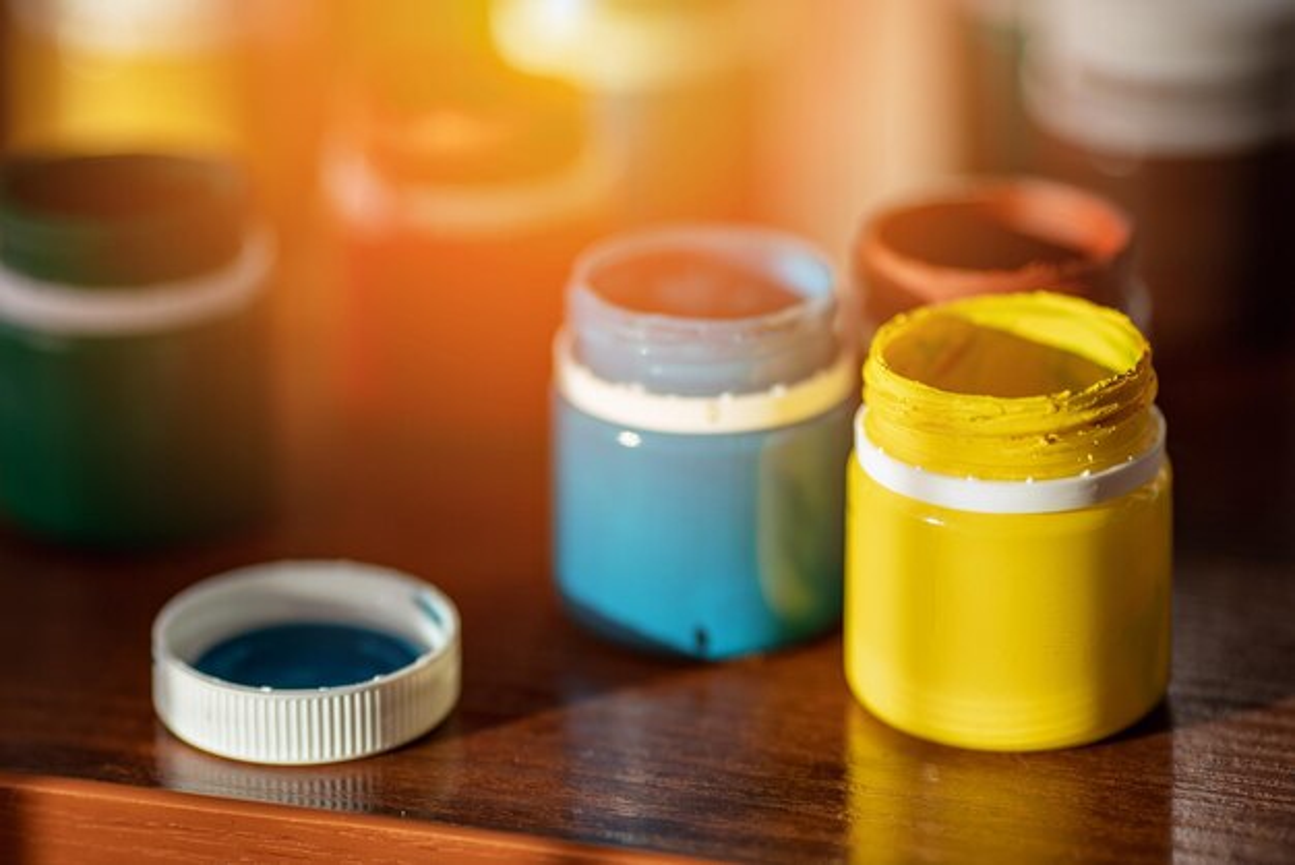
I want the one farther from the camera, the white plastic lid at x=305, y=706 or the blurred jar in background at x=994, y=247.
The blurred jar in background, by depth.
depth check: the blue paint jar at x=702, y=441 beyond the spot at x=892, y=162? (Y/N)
N
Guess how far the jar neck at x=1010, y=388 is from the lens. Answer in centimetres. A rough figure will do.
42 centimetres.
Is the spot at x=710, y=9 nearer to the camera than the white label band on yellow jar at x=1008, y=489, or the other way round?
the white label band on yellow jar at x=1008, y=489
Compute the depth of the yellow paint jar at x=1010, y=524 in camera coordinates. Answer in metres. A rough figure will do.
It's about 0.39 metres away.
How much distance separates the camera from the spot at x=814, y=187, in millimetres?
Its depth is about 569 millimetres.
